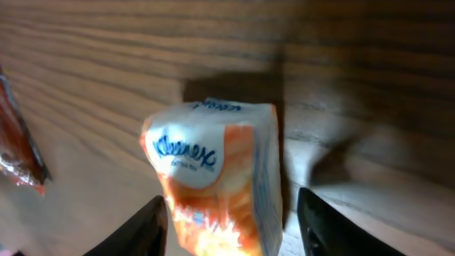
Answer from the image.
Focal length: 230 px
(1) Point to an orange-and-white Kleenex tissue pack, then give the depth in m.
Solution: x=214, y=178, 0.080 m
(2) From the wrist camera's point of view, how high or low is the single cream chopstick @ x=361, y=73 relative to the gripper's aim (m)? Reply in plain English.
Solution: I don't see any single cream chopstick in this image.
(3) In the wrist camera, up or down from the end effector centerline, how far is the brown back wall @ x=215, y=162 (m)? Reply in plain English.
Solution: I can't see the brown back wall here.
